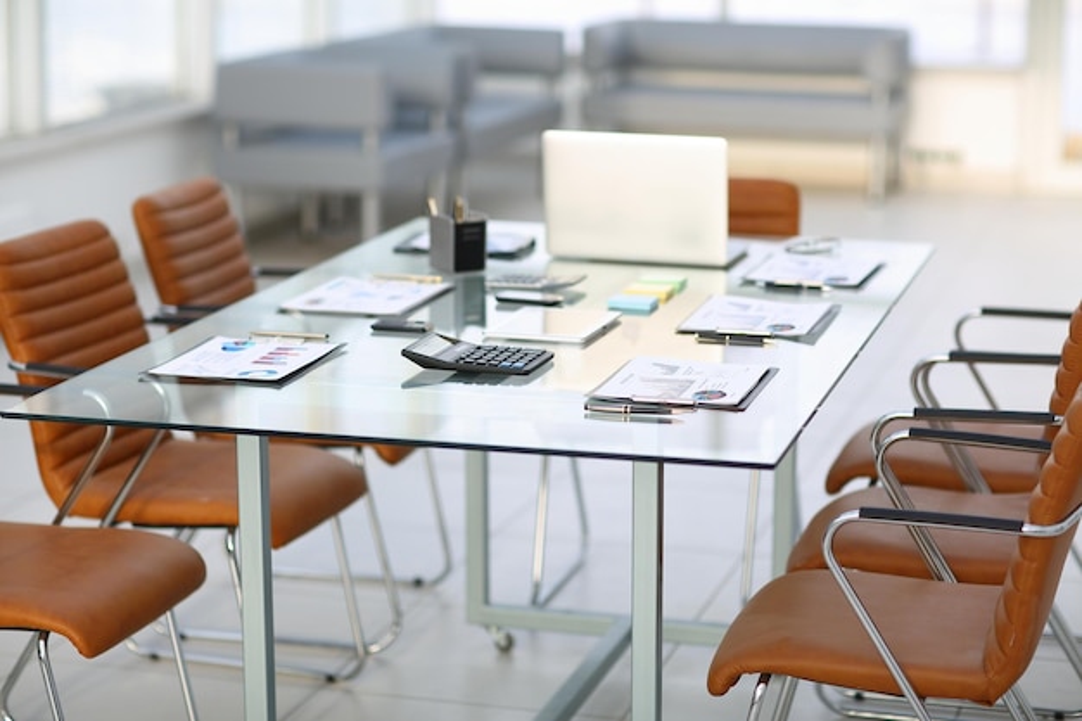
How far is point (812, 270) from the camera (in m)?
4.352
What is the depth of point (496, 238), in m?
4.715
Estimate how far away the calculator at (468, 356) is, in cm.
349.6
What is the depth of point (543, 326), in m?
3.817
